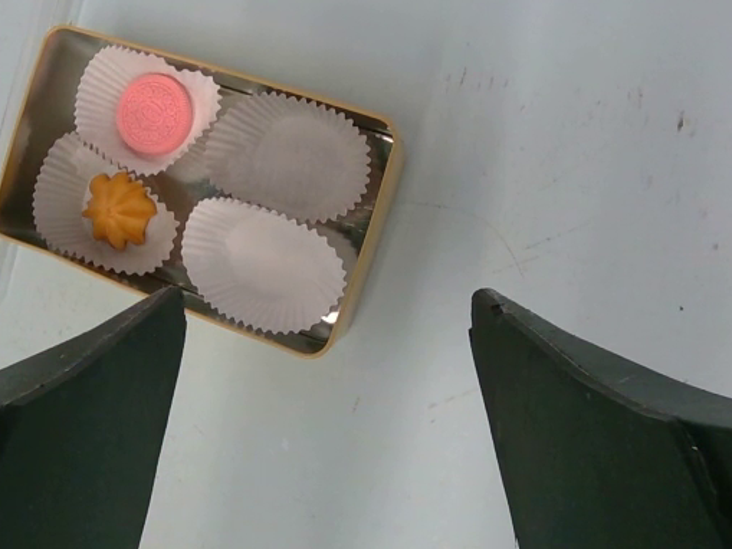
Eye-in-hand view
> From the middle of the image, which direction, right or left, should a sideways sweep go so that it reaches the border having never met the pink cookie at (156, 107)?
Right.
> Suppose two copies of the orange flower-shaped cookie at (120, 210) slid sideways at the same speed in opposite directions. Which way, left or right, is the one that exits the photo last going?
Right.
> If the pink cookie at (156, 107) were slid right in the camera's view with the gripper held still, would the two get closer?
Yes.
